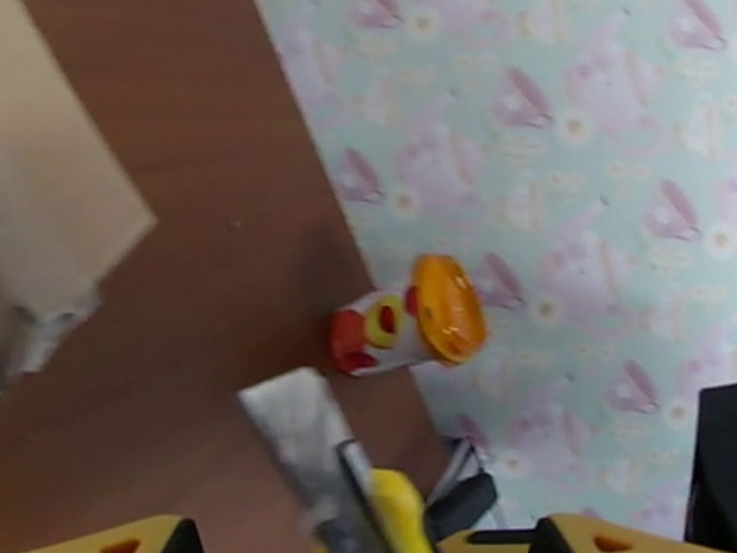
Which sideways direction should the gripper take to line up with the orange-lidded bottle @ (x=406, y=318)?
right

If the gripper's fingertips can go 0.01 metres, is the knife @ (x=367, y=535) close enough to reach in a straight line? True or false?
false

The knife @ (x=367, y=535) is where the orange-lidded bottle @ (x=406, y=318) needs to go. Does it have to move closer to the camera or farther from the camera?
closer

